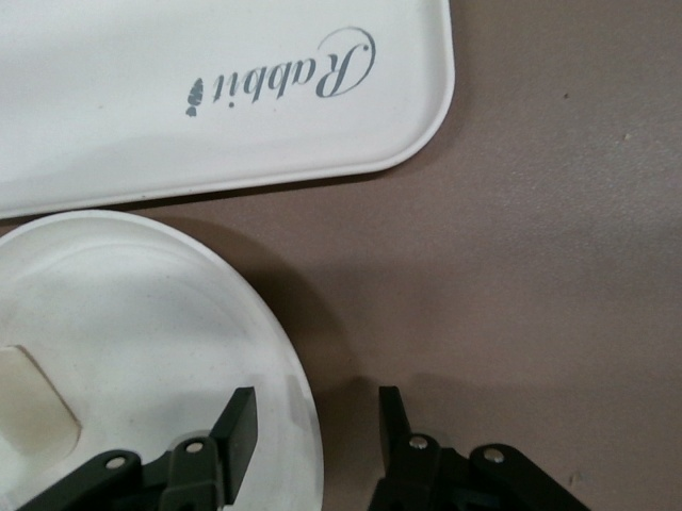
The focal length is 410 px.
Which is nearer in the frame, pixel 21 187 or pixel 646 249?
pixel 646 249

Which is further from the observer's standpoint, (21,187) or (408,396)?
(21,187)

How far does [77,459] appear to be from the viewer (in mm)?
202

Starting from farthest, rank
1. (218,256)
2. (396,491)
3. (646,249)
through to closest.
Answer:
1. (218,256)
2. (646,249)
3. (396,491)

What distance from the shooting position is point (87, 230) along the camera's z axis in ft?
0.605

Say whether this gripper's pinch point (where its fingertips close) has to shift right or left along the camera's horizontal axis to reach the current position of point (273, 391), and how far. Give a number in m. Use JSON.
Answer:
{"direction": "left", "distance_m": 0.019}

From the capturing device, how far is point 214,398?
18.6 centimetres

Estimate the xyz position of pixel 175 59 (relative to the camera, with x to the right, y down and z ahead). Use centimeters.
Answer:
(-7.6, -8.9, 18.4)

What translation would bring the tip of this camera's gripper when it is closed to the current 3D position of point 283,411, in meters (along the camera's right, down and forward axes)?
(-0.015, 0.006, 0.011)

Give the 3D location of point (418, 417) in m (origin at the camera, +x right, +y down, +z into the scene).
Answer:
(0.031, 0.066, 0.170)

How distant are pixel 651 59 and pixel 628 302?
0.090 metres

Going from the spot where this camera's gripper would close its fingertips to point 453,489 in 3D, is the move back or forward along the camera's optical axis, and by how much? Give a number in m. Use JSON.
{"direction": "back", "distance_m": 0.061}

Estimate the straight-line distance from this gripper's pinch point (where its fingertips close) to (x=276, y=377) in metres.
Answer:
0.023

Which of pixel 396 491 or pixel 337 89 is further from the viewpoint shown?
pixel 337 89

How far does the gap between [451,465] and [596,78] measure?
146mm

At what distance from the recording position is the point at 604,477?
0.512ft

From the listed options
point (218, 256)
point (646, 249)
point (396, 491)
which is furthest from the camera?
point (218, 256)

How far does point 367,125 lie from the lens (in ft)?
0.548

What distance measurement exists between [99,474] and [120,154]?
0.142 meters

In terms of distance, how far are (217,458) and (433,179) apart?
124mm

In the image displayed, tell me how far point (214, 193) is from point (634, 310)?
6.95 inches

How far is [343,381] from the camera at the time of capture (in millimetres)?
176

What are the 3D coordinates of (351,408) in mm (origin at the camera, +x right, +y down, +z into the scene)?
(3, 64, 175)

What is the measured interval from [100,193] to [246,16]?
10.4 cm

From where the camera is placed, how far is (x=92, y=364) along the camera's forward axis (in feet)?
0.647

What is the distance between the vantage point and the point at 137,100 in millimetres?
188

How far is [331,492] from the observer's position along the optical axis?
0.585 ft
